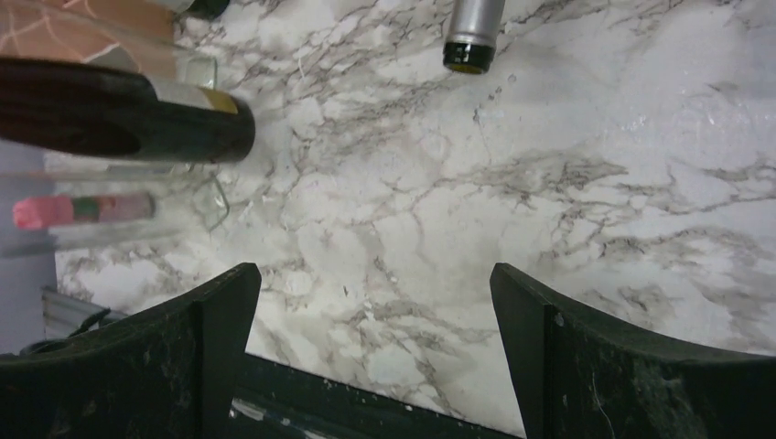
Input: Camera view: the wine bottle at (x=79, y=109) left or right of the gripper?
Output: Left.
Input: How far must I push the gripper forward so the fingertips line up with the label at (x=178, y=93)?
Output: About 220 mm.
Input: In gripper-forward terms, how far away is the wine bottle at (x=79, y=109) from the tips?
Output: About 158 mm.
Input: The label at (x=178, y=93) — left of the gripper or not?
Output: Yes.
